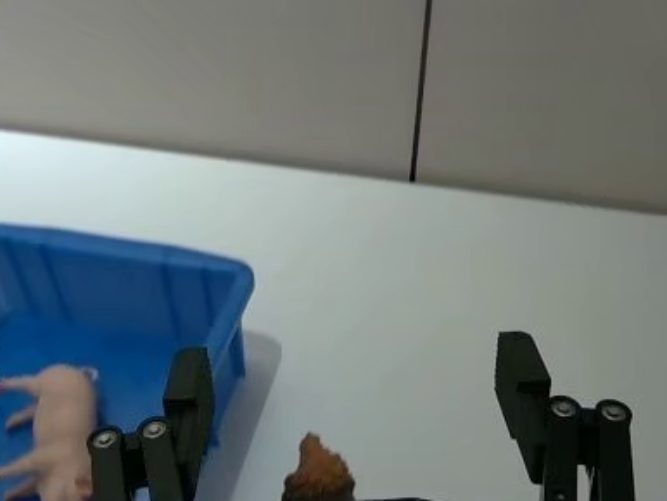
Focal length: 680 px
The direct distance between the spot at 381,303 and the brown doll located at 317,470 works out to 172 millimeters.
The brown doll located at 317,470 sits 294 millimeters from the camera.
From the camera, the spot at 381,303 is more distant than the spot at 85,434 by 107 millimeters.
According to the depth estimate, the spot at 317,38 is 481 millimeters from the camera.
